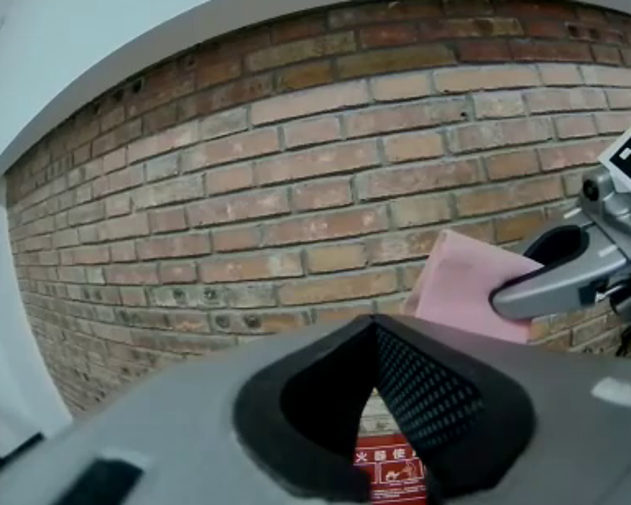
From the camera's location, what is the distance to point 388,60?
356 millimetres

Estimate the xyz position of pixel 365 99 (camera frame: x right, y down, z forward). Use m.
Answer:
(0.084, -0.275, 0.385)

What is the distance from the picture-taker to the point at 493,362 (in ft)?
0.208

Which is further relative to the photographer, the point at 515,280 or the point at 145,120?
the point at 145,120

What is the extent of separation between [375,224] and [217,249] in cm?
32.6

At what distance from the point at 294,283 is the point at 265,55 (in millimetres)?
466

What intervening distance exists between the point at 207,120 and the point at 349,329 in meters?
0.536

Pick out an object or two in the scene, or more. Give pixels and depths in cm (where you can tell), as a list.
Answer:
- box (395, 481)
- cloth (467, 283): 16.5 cm

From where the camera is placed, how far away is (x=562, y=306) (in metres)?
0.122

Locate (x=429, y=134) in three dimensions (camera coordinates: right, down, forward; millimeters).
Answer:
(200, -207, 372)

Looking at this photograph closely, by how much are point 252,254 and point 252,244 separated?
0.80 inches

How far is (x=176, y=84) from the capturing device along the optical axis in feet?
1.550

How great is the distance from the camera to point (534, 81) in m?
0.289

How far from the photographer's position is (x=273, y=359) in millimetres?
81

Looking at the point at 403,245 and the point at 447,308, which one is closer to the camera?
the point at 447,308

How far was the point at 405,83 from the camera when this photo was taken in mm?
360

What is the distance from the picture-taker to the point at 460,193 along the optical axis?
1.256 feet

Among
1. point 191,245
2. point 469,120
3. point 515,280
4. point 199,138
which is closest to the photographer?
point 515,280
